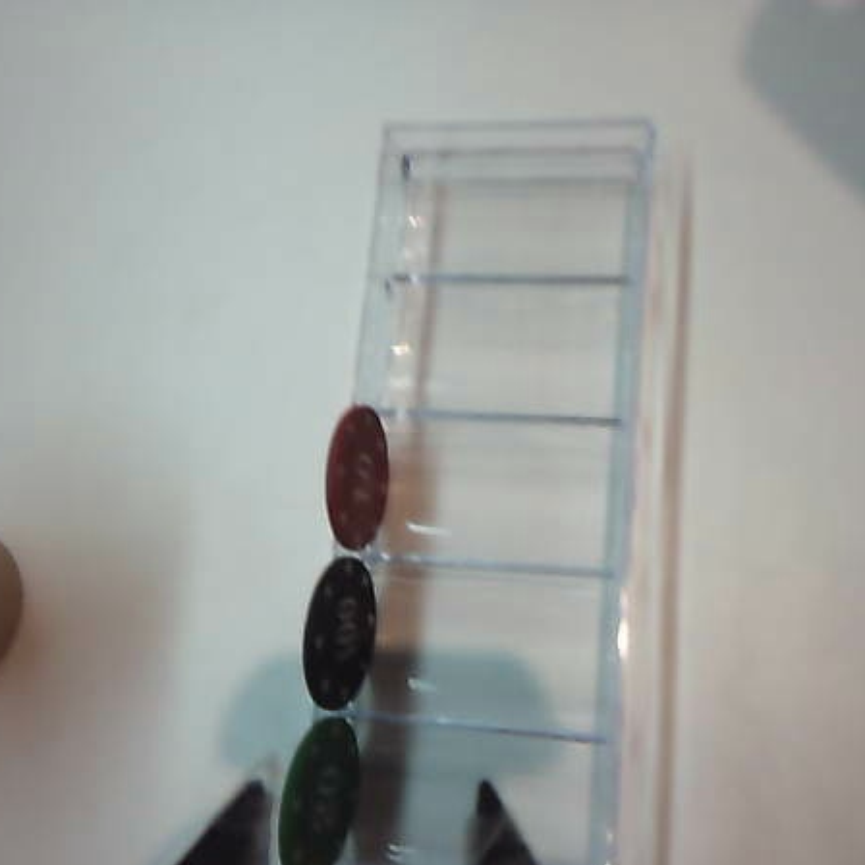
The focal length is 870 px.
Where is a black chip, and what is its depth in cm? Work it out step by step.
Pixel: (338, 630)
Edges: (335, 710), (344, 556)
Size in the image = sqrt((344 - 335)**2 + (710 - 556)**2) = 154 px
Physical size ~ 3.8 cm
Depth = focal length * physical size / size in the image = 870 * 3.8 / 154 = 21.5 cm
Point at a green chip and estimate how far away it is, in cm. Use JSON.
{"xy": [321, 825], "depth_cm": 20.9}
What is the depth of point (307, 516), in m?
0.252
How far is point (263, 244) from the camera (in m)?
0.274
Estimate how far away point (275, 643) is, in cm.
24.5
